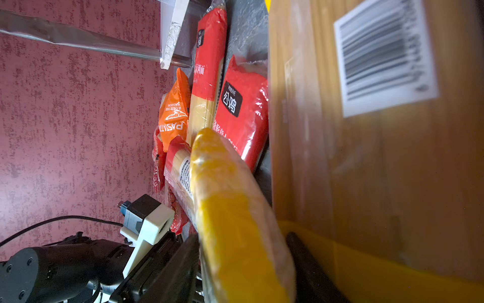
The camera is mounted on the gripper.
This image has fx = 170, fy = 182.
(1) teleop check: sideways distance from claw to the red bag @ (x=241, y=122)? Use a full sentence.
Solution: The lateral shift required before the jaws line up with the red bag @ (x=241, y=122) is 0.004 meters to the right.
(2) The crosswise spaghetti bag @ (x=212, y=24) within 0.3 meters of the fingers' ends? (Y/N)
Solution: Y
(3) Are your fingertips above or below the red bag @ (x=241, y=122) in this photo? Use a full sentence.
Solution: In the photo, the fingertips are below the red bag @ (x=241, y=122).
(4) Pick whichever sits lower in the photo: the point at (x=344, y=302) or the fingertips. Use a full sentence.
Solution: In the photo, the point at (x=344, y=302) appears lower than the fingertips.
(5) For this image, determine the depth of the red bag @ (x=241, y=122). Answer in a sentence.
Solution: The distance from the camera to the red bag @ (x=241, y=122) comes out to 0.153 meters.
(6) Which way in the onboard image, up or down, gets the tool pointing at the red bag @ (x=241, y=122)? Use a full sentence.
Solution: For the fingers to point right at the red bag @ (x=241, y=122), the wrist-cam view says move up.
